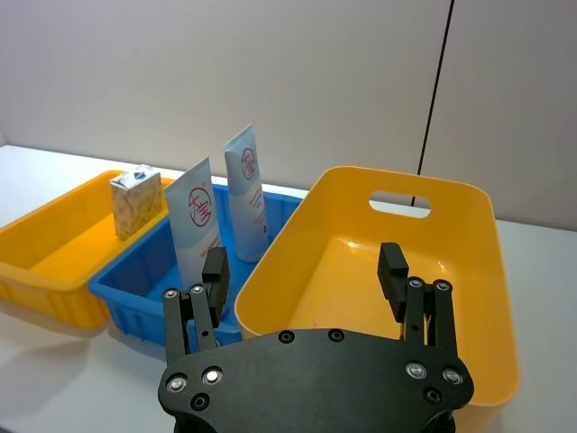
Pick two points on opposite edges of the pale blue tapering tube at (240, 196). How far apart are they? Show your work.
Physical span ≈ 4.1 cm
Edge pixels: (229, 198), (262, 194)
Span in the image = sqrt((262 - 229)^2 + (198 - 194)^2) = 33 px
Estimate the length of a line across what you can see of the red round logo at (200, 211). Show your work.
Physical span ≈ 3.5 cm
Edge pixels: (200, 188), (200, 226)
Span in the image = 226 - 188 = 38 px
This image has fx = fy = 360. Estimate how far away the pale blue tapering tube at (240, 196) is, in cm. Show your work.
Distance from the camera = focal length * physical span / span in the image = 360 * 4.1 / 33 = 44.7 cm
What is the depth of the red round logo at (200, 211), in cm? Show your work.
Distance from the camera = focal length * physical span / span in the image = 360 * 3.5 / 38 = 33.2 cm
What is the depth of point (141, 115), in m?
0.679
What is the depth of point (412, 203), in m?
0.596
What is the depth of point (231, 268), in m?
0.465
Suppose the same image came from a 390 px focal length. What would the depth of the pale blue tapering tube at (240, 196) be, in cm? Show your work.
Distance from the camera = focal length * physical span / span in the image = 390 * 4.1 / 33 = 48.5 cm
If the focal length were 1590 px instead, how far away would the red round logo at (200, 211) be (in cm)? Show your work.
Distance from the camera = focal length * physical span / span in the image = 1590 * 3.5 / 38 = 146.4 cm
